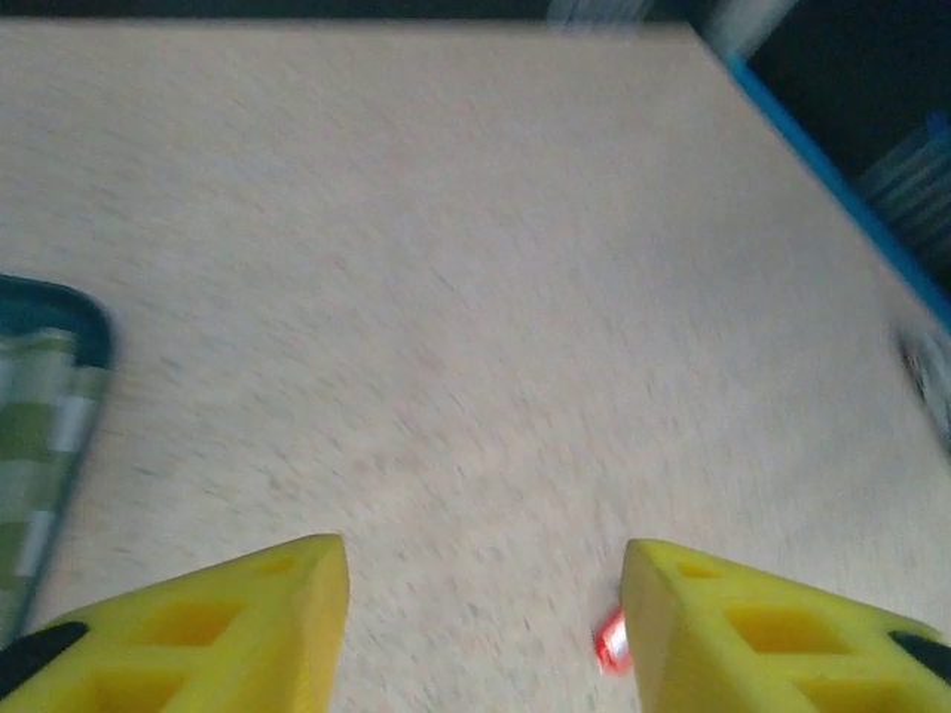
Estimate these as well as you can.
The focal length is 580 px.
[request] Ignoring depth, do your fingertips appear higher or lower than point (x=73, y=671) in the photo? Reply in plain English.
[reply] The fingertips are higher in the photo.
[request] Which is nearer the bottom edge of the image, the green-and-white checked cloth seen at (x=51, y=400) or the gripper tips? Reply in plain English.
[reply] The gripper tips are nearer the bottom of the image than the green-and-white checked cloth seen at (x=51, y=400).
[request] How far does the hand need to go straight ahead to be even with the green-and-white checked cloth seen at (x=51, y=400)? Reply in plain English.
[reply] The along-axis distance from the fingertips to the green-and-white checked cloth works out to 14.7 centimetres.
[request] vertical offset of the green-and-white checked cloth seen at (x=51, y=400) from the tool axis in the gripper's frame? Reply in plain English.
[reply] For the arm to point straight at the green-and-white checked cloth seen at (x=51, y=400), its up/down shift in the tool frame is 6.1 centimetres down.
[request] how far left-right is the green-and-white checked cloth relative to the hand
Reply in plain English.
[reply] The arm's lateral step to align the jaws with the green-and-white checked cloth is 19.3 centimetres left.
